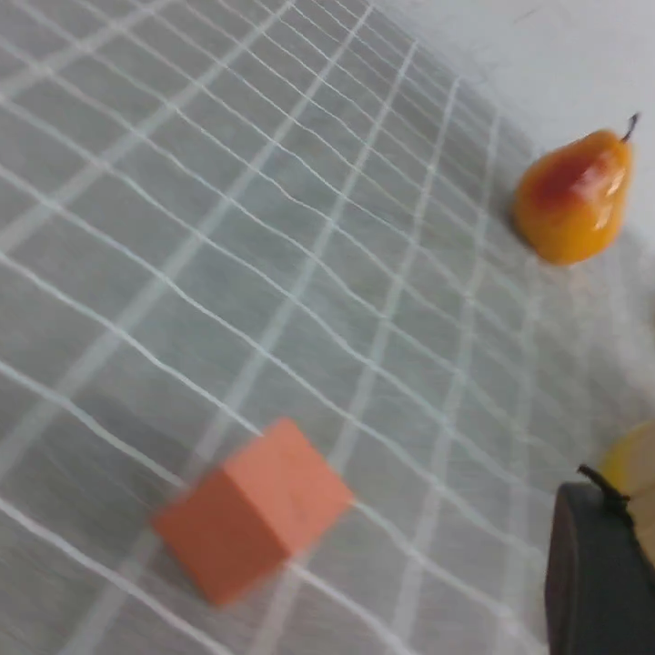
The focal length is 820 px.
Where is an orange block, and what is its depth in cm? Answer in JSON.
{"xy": [266, 503], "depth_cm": 22.4}
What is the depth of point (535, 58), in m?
0.694
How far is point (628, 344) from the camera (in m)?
0.646
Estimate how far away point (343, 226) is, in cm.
44.0
